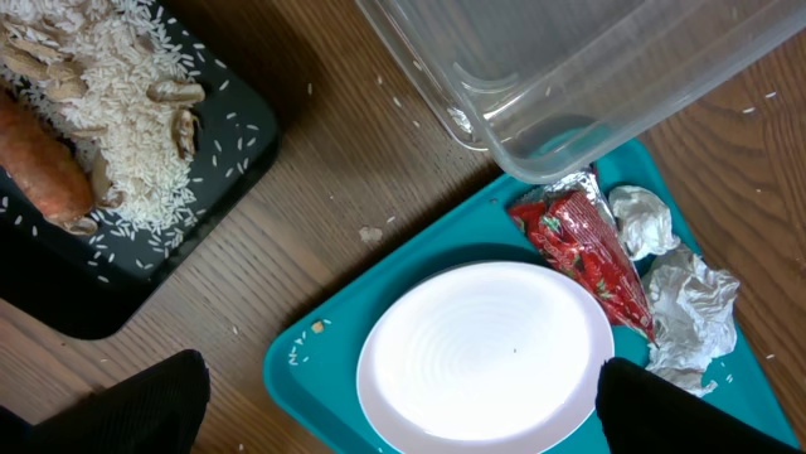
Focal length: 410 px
Input: Which way is the black tray seen at (52, 284) from the gripper, left or right? Answer in JSON.
Output: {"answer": "left"}
Input: Sideways move to line up with the white plate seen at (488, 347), please. Measure in cm. Answer in JSON. Positive means right.
Output: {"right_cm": 6.2}
Input: Determine the axial distance between the fingertips and the teal tray seen at (474, 235). Measure in cm. Answer in JSON.
Output: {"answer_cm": 17.3}
Input: how far is the carrot away from the gripper tips
Measure in cm. Answer in JSON.
Output: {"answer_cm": 23.2}
